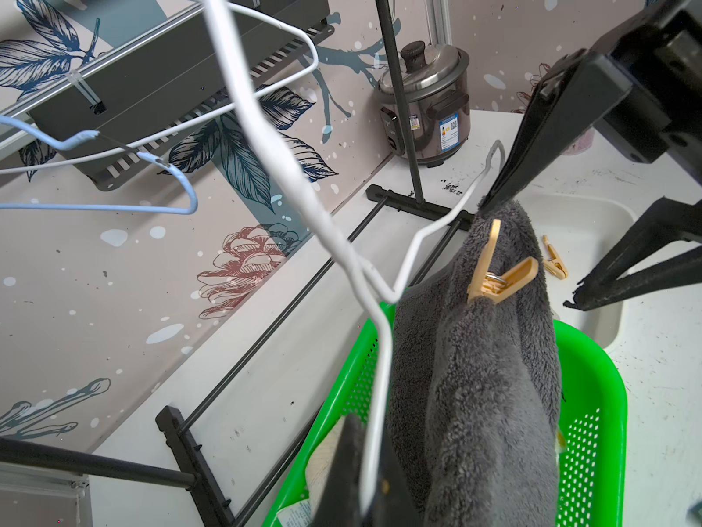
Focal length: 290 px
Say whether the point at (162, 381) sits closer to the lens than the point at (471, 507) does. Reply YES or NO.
NO.

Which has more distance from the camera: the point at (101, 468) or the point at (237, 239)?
point at (237, 239)

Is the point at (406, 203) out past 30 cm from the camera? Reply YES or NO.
YES.

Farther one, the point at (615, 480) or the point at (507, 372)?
point at (615, 480)

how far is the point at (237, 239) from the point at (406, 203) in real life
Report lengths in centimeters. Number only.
37.3

